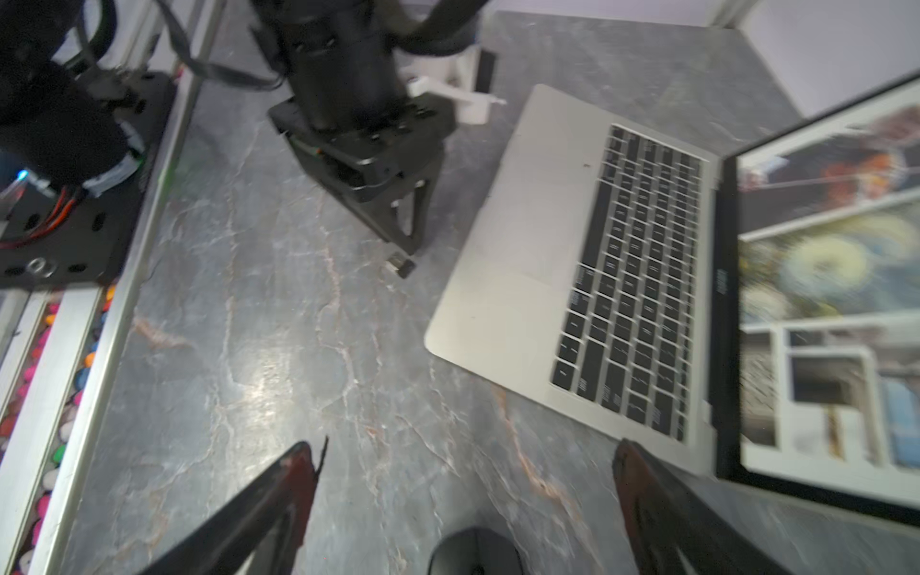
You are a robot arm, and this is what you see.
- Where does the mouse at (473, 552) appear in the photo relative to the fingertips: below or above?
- In the photo, the mouse at (473, 552) is below the fingertips.
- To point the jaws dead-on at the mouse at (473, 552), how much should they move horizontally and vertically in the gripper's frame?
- It's 0.2 inches to the right and 4.6 inches down in the gripper's frame.
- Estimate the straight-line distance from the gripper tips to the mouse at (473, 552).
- I estimate 4.8 inches.
